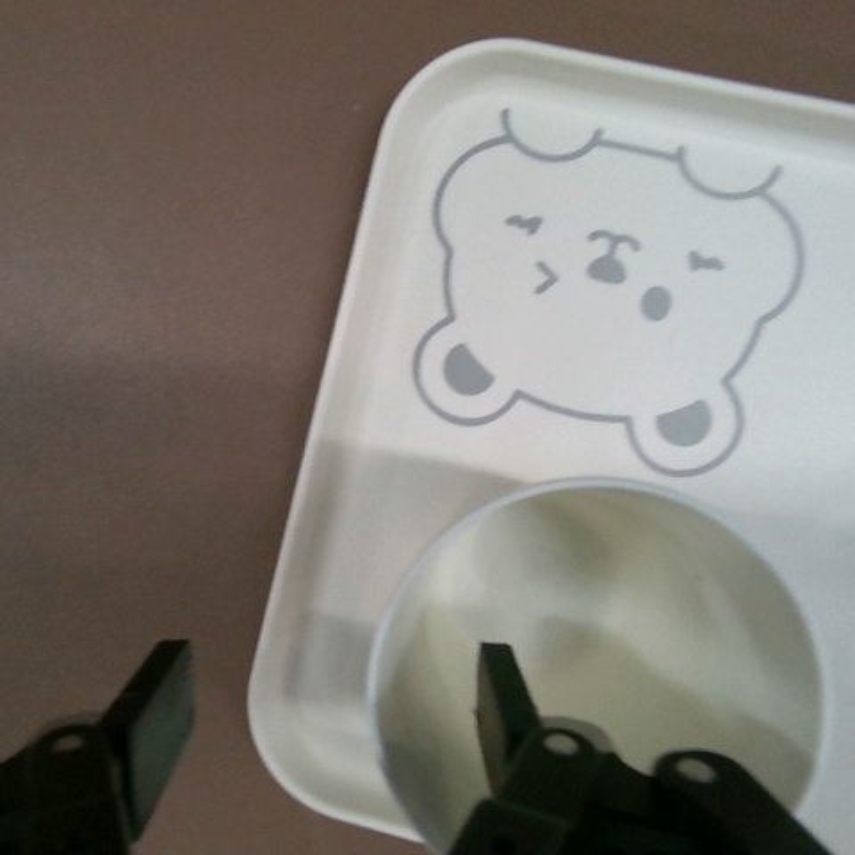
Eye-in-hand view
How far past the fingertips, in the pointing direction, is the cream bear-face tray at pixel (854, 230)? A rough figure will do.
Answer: About 0.03 metres, forward only.
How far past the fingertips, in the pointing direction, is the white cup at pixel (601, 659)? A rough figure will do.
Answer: About 0.03 metres, forward only.
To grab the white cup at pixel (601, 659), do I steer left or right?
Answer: Right, no doubt.
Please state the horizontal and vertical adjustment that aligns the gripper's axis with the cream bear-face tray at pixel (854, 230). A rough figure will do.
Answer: Go 0.14 metres to the right and 0.12 metres up.
